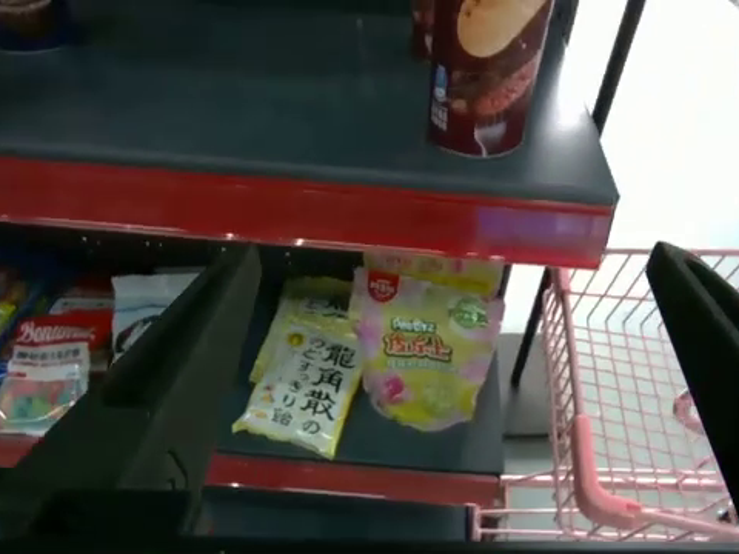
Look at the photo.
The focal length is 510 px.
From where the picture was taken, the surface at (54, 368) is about 67.5 centimeters away.
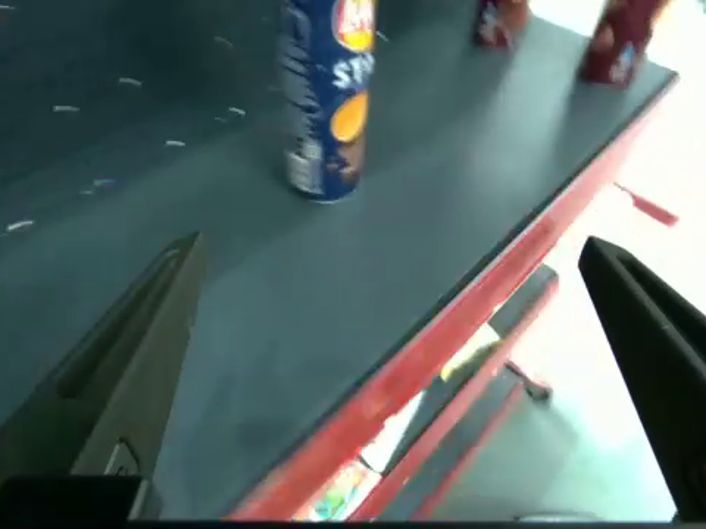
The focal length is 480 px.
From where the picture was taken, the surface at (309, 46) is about 33.7 centimeters away.
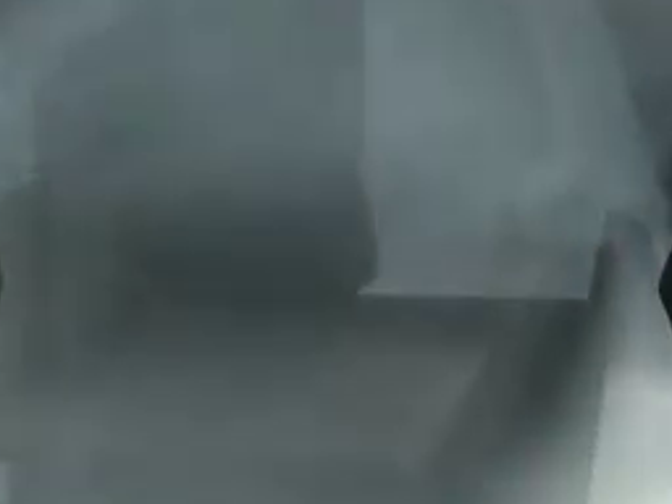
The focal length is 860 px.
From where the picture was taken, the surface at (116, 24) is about 15.5 centimeters away.
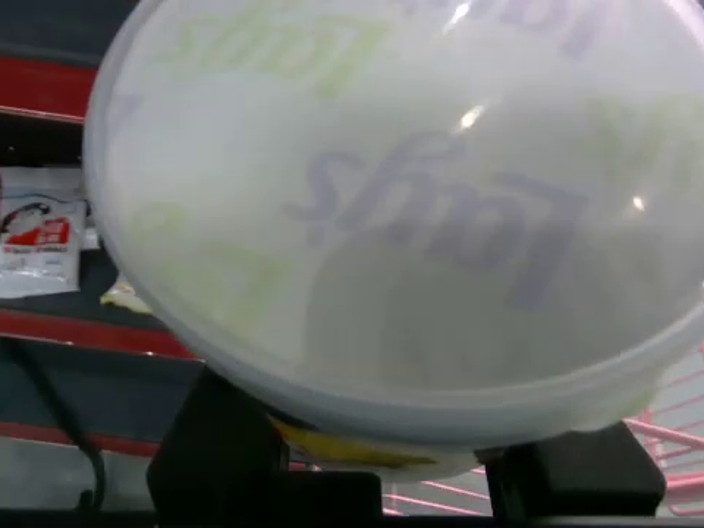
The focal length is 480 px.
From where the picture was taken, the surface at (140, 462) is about 101.0 centimeters away.
